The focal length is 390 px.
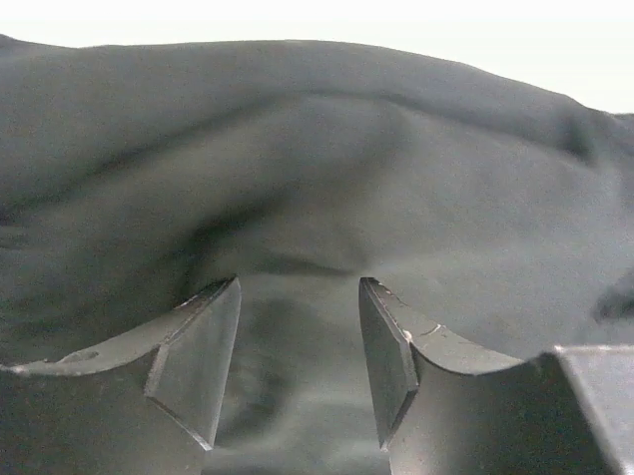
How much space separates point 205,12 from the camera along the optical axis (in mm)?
116

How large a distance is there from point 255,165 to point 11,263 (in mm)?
84

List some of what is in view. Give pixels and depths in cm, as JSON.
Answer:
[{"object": "cloth", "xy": [317, 148], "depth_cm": 14.2}]

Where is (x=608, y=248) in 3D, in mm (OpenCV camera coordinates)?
(153, 6, 202)

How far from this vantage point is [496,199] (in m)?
0.176

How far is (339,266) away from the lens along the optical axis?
15.8 cm

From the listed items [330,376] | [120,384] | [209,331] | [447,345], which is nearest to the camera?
[120,384]

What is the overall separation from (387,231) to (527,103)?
8.7cm

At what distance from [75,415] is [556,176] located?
205 millimetres

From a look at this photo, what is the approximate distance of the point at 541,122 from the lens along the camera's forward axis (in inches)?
6.95

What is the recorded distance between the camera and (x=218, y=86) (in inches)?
4.94

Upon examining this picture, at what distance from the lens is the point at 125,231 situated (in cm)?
12.8

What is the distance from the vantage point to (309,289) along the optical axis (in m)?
0.159

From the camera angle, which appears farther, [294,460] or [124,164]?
[294,460]

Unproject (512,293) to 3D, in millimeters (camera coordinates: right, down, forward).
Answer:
(97, 28, 192)

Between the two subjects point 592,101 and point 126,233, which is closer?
point 126,233

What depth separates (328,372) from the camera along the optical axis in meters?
0.169

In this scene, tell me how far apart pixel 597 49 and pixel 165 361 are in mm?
222
